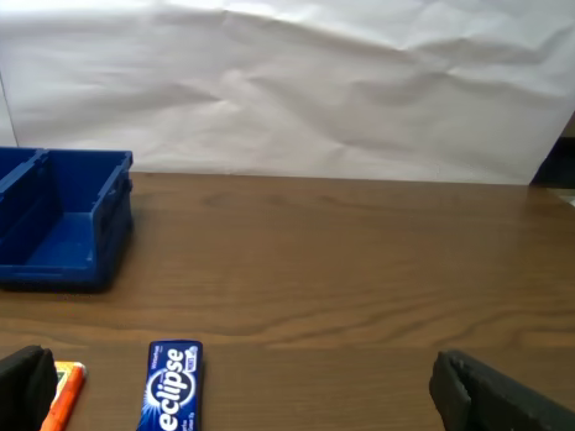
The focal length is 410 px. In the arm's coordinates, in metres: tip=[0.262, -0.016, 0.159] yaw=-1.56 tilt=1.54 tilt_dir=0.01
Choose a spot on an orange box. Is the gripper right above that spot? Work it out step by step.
Orange box: pixel (66, 395)
Spot straight below the gripper: below the picture
Error right in the picture ≈ -0.041 m
Error up in the picture ≈ -0.012 m (as if seen from straight overhead; perspective puts the point's pixel above the landing spot)
Picture right, in the arm's axes = (cos(yaw), sin(yaw)) = (cos(-1.56), sin(-1.56)) = (0.011, -1.000)
Picture up, in the arm's axes = (-sin(yaw), cos(yaw)) = (1.000, 0.011)
Move = error right × picture right + error up × picture up = -0.041 × (0.011, -1.000) + (-0.012) × (1.000, 0.011) = (-0.012, 0.041) m
Target = tip + move = (0.262, -0.016) + (-0.012, 0.041) = (0.250, 0.025) m
Distance to move = √((-0.012)² + 0.041²) = 0.043 m
Lined up (within 0.02 m)? 0.043 ≥ 0.02, so no
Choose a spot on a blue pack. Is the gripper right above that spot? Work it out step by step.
Blue pack: pixel (168, 389)
Spot straight below the gripper: below the picture
Error right in the picture ≈ -0.045 m
Error up in the picture ≈ 0.100 m
Picture right, in the arm's axes = (cos(yaw), sin(yaw)) = (cos(-1.56), sin(-1.56)) = (0.011, -1.000)
Picture up, in the arm's axes = (-sin(yaw), cos(yaw)) = (1.000, 0.011)
Move = error right × picture right + error up × picture up = -0.045 × (0.011, -1.000) + 0.100 × (1.000, 0.011) = (0.100, 0.046) m
Target = tip + move = (0.262, -0.016) + (0.100, 0.046) = (0.362, 0.030) m
Distance to move = √(0.100² + 0.046²) = 0.110 m
Lined up (within 0.02 m)? 0.110 ≥ 0.02, so no
